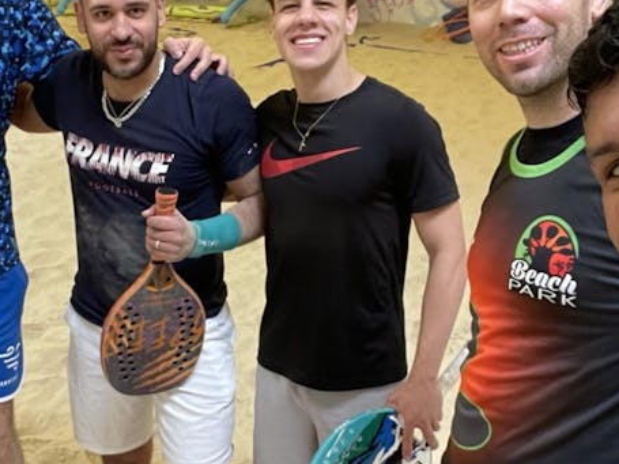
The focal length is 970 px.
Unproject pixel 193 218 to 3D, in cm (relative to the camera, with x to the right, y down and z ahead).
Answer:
(-29, -3, 244)

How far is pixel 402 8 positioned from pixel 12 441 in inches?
333

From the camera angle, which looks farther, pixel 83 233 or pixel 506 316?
pixel 83 233

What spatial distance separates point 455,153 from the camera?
262 inches

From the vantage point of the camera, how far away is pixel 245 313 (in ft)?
15.4

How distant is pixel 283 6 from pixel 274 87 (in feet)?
18.2

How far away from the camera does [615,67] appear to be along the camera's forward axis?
42.8 inches

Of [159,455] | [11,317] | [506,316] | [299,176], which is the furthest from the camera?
[159,455]

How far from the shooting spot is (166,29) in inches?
383

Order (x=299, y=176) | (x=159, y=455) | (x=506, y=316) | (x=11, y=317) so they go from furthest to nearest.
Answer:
(x=159, y=455)
(x=11, y=317)
(x=299, y=176)
(x=506, y=316)

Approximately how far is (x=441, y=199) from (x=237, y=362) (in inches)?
88.8

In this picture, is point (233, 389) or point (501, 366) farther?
point (233, 389)

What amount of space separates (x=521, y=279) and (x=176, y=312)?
94 cm

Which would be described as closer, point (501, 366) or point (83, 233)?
point (501, 366)

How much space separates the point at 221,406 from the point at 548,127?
117 centimetres

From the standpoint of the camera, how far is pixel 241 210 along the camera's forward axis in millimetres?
2422

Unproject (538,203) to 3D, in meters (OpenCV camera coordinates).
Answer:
(0.40, -0.05, 1.78)

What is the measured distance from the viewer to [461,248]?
2.32 meters

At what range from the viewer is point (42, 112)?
8.70 feet

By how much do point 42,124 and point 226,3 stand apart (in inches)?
306

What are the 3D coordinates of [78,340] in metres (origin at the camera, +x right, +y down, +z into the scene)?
(-0.62, 0.29, 2.57)

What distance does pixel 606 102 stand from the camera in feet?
3.63

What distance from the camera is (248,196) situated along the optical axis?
2461 millimetres
